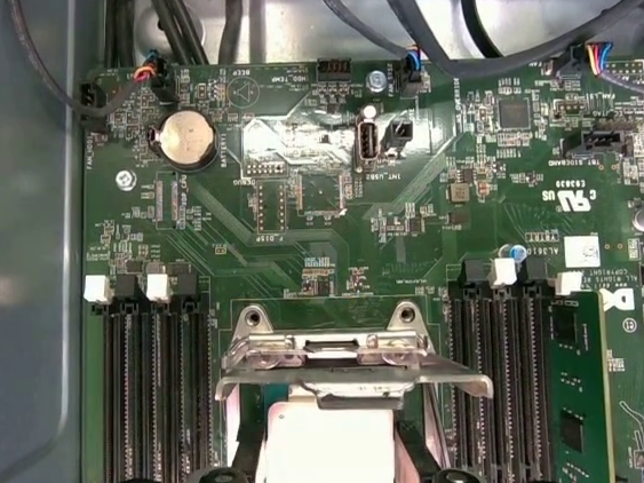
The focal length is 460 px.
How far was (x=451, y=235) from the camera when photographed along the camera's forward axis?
169 millimetres

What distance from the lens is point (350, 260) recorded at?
167 millimetres

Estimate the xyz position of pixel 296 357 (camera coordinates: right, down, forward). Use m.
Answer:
(-0.009, 0.041, 0.158)

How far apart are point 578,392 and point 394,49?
0.123m

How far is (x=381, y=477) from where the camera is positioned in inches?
5.74

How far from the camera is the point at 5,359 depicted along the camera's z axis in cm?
12.1

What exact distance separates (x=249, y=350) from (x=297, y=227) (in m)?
0.048

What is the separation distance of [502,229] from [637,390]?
7.6 cm

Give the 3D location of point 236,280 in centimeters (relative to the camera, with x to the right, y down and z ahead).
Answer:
(-3.1, 1.4, 16.4)

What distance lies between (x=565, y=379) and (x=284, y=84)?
0.469 feet

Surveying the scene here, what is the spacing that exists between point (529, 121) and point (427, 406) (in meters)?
0.113

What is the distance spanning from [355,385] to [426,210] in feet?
0.307

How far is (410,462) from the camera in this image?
0.405ft

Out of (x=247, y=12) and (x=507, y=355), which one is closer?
(x=507, y=355)

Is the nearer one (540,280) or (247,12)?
(540,280)

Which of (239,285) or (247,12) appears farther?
(247,12)

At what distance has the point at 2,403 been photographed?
0.392 ft

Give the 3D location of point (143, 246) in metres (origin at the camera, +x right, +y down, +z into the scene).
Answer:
(-0.065, 0.002, 0.164)

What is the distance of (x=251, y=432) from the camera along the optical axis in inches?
5.61

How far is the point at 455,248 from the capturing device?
0.169 metres

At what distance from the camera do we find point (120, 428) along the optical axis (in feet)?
0.510
